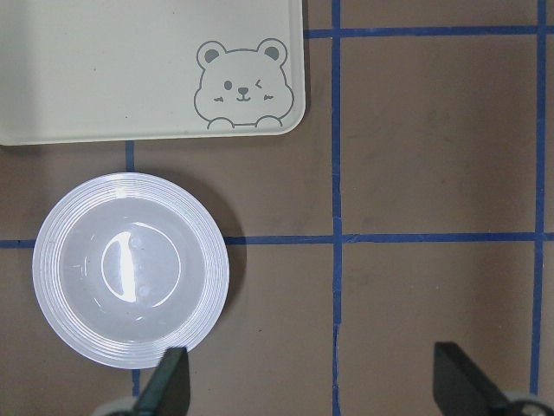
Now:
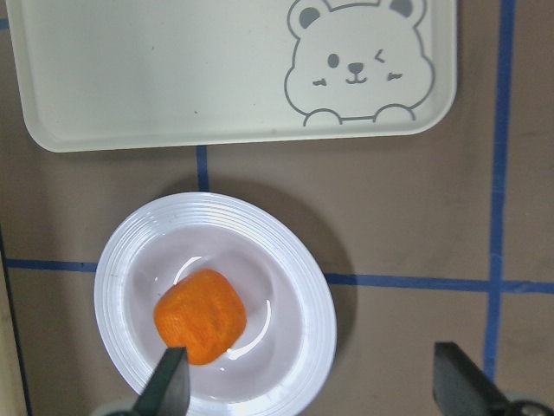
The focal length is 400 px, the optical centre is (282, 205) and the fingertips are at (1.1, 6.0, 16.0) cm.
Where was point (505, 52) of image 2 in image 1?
[336, 84]
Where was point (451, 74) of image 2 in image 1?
[303, 96]
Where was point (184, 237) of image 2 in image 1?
[113, 209]
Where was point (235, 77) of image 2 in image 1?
[157, 93]
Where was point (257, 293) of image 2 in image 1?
[170, 254]
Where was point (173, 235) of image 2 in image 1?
[104, 207]
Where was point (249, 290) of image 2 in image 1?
[164, 253]
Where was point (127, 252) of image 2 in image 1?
[65, 222]
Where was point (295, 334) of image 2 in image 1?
[199, 281]
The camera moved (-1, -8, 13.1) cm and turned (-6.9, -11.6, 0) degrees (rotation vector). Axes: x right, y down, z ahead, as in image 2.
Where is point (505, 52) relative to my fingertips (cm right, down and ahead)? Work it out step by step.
In image 1: (336, 84)
Lens distortion: small
With the camera's turn undone = (336, 84) rotated by (6.9, 11.6, 0) degrees = (427, 21)
Disparity in x = 427 - 505 = -78 px
Pixels from centre = 427 - 282 = 145 px
Depth = (focal length * move right - pixels from centre * move ahead) / disparity = (400 * (-1) - 145 * 13.1) / (-78) = (-400 - 1899.5) / (-78) = -2299.5 / (-78) = 29.5 cm
Right of the camera ≈ 16.6 cm
Down from the camera ≈ -11.3 cm
Offset = (right, down, depth) - fingertips = (16.6, -11.3, 29.5) - (1.1, 6.0, 16.0) = (15.5, -17.3, 13.5) cm
Is that point where the fingertips would close? no
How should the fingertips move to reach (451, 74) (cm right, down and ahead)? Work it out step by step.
In image 1: (303, 96)
Lens distortion: small
With the camera's turn undone = (303, 96) rotated by (6.9, 11.6, 0) degrees = (389, 37)
Disparity in x = 389 - 451 = -62 px
Pixels from centre = 389 - 282 = 107 px
Depth = (focal length * move right - pixels from centre * move ahead) / disparity = (400 * (-1) - 107 * 13.1) / (-62) = (-400 - 1401.7) / (-62) = -1801.7 / (-62) = 29.1 cm
Right of the camera = (x - centre x) * depth / focal length = (451 - 282) * 29.1 / 400 = 12.3 cm
Down from the camera = (y - centre y) * depth / focal length = (74 - 205) * 29.1 / 400 = -9.5 cm
Offset = (right, down, depth) - fingertips = (12.3, -9.5, 29.1) - (1.1, 6.0, 16.0) = (11.2, -15.5, 13.1) cm
Is that point where the fingertips would close? no
